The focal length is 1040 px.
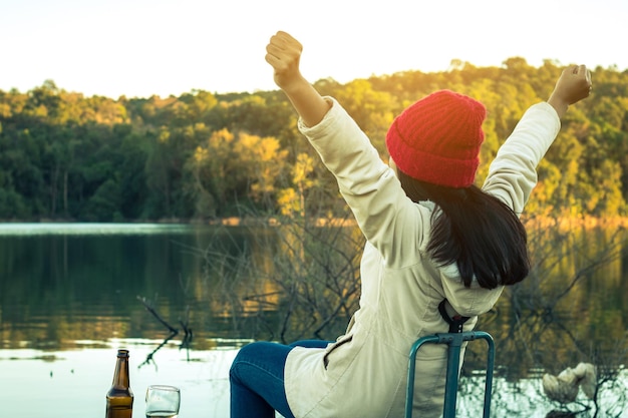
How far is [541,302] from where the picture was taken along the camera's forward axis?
12.1 m

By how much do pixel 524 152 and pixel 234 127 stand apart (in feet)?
204

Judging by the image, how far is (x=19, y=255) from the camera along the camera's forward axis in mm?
25875

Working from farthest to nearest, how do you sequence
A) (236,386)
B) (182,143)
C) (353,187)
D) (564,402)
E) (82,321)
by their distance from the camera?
(182,143), (82,321), (564,402), (236,386), (353,187)

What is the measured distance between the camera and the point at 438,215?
2141 mm

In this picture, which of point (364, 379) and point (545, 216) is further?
point (545, 216)

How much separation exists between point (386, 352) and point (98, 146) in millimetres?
73153

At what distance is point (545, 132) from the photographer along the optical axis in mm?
2625

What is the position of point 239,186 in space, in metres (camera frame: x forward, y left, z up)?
(46.09, 3.30, 0.97)

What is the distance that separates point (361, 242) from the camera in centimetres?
923

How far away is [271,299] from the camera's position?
1358 centimetres

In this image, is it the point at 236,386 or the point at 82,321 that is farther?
the point at 82,321

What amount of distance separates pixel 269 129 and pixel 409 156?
6032 centimetres

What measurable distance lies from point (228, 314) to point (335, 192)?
2.46 meters

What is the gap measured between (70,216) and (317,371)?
6834cm

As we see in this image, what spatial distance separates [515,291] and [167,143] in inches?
2148

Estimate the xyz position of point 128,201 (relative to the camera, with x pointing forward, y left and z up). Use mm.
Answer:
(68875, 12215, 463)

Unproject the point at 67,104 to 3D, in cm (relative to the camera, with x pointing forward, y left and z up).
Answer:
(7912, 1867, 791)

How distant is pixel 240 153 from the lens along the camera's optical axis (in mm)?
47312

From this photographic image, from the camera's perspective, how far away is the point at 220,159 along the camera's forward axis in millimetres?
47656

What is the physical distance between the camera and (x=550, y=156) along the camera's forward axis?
57688 mm

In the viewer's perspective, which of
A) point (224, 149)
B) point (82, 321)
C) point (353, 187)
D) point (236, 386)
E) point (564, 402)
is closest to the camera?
point (353, 187)

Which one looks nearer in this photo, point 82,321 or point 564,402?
point 564,402
